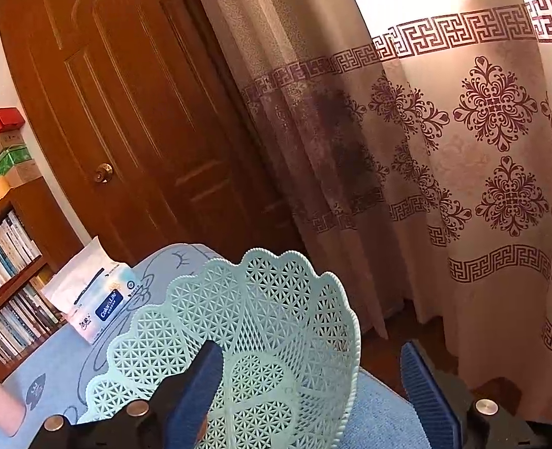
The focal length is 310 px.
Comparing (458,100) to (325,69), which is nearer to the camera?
(458,100)

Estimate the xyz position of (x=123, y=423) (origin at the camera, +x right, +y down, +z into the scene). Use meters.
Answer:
(-0.042, 0.050, 0.063)

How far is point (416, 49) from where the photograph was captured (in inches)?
13.38

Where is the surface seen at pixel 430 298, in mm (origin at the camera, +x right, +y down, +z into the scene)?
(465, 216, 840)

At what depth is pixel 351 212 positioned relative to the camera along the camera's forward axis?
31.40 inches

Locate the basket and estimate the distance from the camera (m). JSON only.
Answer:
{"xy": [262, 339], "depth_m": 0.230}

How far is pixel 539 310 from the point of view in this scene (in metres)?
0.423

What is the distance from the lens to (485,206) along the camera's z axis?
414 mm

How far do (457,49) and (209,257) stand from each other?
459 millimetres

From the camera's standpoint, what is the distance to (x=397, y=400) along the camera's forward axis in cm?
15.2

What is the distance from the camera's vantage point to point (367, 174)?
0.778m

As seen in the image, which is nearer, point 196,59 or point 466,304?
point 466,304

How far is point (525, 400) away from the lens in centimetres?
36.5

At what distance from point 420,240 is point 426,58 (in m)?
0.537

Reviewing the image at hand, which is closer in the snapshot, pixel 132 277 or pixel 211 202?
pixel 132 277

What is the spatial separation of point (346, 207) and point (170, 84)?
2.528 ft

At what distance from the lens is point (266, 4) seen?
23.47 inches

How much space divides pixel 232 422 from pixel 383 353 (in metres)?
0.852
